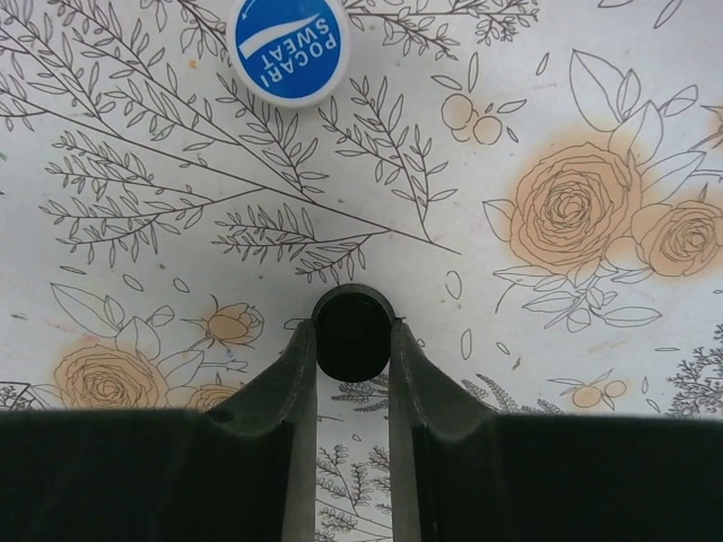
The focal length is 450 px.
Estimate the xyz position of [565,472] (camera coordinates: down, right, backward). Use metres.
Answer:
(0.014, 0.015, -0.032)

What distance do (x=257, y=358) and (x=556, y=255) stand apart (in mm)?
108

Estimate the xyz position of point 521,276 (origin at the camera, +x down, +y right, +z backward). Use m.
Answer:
(0.000, 0.053, -0.147)

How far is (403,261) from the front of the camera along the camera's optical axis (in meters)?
0.144

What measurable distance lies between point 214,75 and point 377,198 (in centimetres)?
5.6

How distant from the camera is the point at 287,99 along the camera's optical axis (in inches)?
4.26

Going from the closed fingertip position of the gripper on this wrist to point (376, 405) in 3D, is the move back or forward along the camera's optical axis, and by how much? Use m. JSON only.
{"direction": "forward", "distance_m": 0.020}

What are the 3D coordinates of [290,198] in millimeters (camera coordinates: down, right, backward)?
(-23, -21, -134)

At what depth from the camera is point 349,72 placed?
0.119m

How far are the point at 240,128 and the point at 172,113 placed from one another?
0.019 metres

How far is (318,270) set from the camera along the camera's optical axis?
0.144 m

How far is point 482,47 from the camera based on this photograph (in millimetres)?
118

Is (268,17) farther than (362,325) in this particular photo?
No

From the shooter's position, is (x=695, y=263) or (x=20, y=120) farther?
(x=695, y=263)

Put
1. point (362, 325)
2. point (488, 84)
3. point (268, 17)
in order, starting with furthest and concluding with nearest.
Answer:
point (362, 325)
point (488, 84)
point (268, 17)

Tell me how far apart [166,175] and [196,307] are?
45 mm

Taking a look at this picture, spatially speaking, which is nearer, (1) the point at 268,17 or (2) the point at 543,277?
(1) the point at 268,17

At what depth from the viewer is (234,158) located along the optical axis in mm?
128

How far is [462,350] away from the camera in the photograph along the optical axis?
159mm

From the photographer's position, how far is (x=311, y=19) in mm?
101

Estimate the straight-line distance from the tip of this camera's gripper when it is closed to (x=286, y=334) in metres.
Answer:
0.025

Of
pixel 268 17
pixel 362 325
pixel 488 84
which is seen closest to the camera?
pixel 268 17

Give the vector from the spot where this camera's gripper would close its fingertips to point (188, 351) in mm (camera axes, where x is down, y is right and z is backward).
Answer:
(8, -60, -7)

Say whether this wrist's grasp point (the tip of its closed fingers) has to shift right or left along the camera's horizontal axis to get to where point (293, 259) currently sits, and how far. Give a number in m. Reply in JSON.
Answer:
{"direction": "left", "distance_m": 0.021}

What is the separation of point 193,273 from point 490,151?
10.0 centimetres

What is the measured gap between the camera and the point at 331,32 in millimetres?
102

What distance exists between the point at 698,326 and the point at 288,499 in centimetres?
16.2
